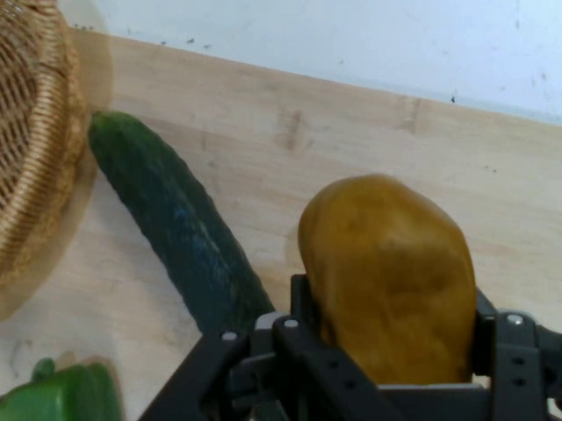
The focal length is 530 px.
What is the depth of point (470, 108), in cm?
30.1
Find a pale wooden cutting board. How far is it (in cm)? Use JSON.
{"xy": [290, 123], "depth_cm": 31.7}
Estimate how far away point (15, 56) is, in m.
0.325
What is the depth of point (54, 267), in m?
0.325
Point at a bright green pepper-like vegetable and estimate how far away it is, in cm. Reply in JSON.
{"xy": [61, 396], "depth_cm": 24.9}
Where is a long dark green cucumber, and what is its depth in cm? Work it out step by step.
Location: (180, 229)
Edge pixels: (146, 238), (211, 198)
Size in the image = √((211 − 146)² + (238 − 198)²) = 76 px
Real size ≈ 4.0 cm
Depth = focal length × real size / size in the image = 530 × 4.0 / 76 = 27.9 cm
